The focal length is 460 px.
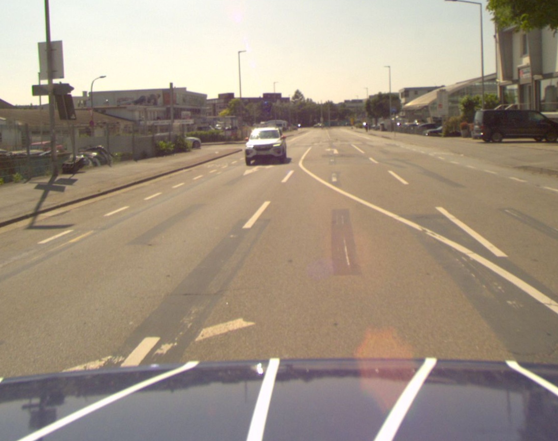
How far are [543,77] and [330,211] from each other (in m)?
27.5

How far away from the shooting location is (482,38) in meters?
29.5

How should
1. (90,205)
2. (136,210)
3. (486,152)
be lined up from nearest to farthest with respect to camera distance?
(136,210) → (90,205) → (486,152)

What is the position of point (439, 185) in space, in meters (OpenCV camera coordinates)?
(4.00, -0.92, 11.61)

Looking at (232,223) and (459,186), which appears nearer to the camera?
(232,223)

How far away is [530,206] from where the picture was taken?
879cm

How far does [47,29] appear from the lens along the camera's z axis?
43.6ft

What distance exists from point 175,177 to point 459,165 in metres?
10.4

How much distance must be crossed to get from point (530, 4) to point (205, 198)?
9.50 metres

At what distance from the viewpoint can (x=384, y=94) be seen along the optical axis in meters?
76.0

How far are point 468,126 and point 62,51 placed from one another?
93.3 ft

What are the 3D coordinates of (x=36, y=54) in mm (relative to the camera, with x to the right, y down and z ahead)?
(-7557, -5126, 13555)

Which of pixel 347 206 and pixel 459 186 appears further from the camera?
pixel 459 186

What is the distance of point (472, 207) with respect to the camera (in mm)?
8783

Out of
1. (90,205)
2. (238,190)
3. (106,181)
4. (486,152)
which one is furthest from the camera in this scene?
(486,152)

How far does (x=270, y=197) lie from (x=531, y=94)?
29164 millimetres

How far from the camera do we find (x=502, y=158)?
62.7 feet

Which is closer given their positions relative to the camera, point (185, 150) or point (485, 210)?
point (485, 210)

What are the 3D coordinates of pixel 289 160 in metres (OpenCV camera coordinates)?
(0.44, -2.74, 20.72)

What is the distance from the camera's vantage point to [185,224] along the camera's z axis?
821 cm

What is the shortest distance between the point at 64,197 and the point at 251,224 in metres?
6.06

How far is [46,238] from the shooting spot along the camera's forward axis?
7.92 metres

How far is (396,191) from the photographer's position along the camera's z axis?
421 inches
